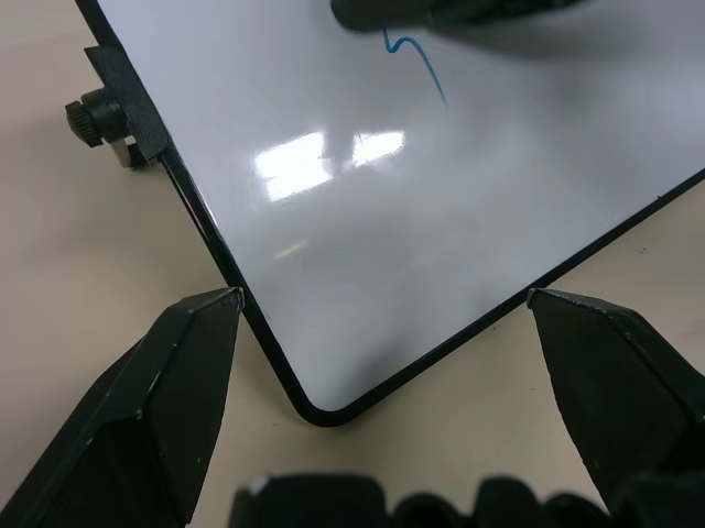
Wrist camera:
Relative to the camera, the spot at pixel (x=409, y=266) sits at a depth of 150mm.
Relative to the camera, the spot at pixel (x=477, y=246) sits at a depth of 159mm.
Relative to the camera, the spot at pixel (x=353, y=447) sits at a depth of 142mm.
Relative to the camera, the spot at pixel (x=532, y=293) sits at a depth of 109mm.
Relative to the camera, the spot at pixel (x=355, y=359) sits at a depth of 142mm.
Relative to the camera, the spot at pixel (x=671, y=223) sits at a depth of 189mm.
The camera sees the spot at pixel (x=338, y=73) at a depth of 143mm.
